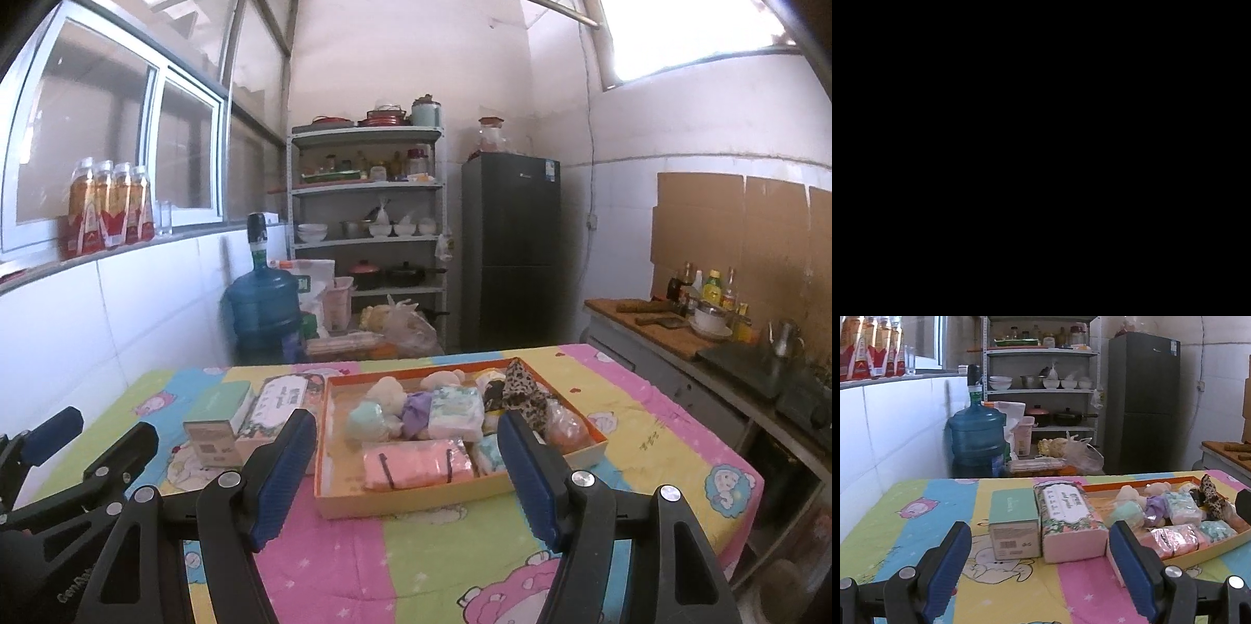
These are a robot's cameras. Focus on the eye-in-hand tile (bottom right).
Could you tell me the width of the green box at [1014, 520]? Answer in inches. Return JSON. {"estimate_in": 2.6}
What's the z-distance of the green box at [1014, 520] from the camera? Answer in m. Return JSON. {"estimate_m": 0.285}
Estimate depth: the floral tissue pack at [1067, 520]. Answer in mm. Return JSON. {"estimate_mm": 297}
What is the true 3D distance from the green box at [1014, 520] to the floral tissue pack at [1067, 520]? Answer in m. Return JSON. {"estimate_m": 0.068}
